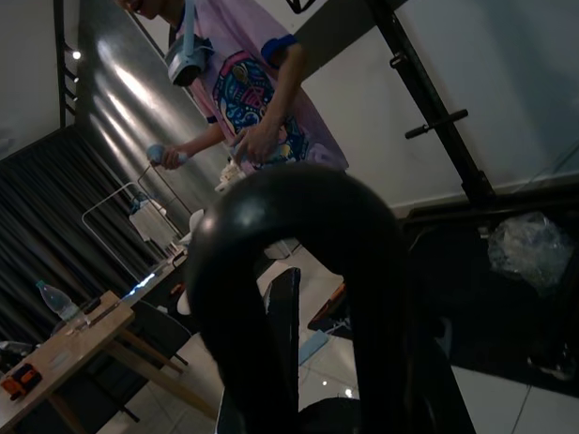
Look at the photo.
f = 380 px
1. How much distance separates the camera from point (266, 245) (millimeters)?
61 mm
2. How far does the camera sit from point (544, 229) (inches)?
51 in
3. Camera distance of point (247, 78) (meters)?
1.01 m
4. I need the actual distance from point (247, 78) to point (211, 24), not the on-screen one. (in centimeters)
17 cm
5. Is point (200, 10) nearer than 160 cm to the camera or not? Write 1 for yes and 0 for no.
1
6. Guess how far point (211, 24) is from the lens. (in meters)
1.00 m
